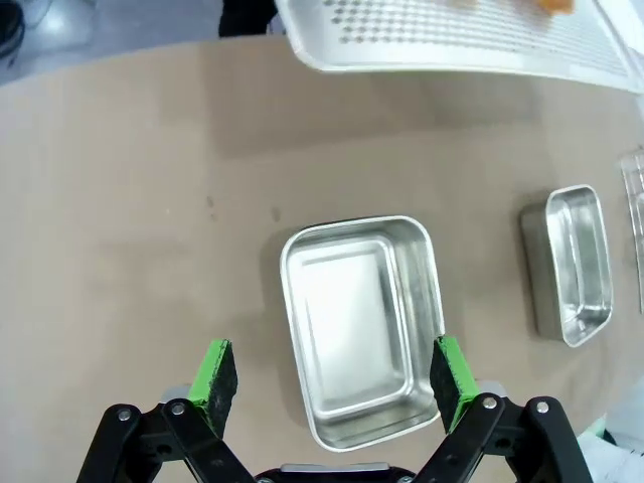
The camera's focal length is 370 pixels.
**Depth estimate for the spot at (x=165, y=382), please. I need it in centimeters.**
~28.3 cm

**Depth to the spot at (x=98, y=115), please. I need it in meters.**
~0.283 m

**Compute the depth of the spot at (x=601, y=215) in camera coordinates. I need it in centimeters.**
~37.4 cm

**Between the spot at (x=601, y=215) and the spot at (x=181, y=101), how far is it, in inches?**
~20.0 in

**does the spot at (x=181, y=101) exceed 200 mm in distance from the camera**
yes

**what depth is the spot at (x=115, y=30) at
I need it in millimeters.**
~1095 mm

